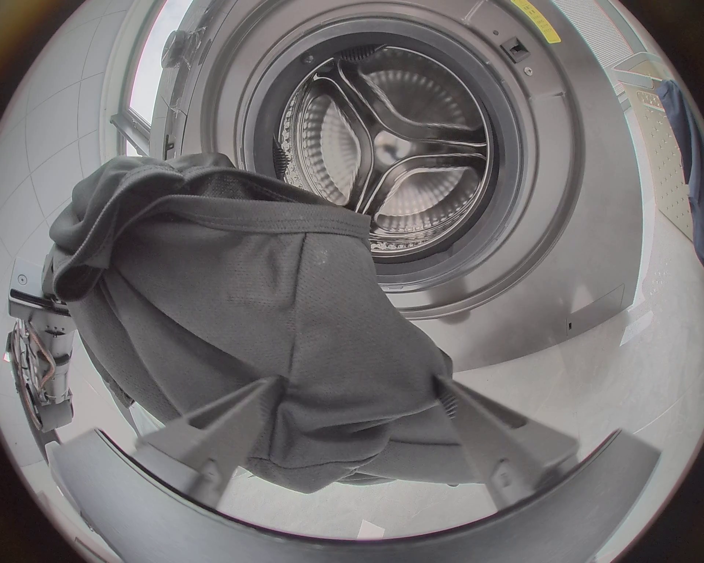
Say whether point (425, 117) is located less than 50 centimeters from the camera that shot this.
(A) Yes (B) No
A

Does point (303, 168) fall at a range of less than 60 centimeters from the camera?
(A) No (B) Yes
B

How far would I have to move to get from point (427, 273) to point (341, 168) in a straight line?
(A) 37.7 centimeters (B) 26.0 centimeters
A

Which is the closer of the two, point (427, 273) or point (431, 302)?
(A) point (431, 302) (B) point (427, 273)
B

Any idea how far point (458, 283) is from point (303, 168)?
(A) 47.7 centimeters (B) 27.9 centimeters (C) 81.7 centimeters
A

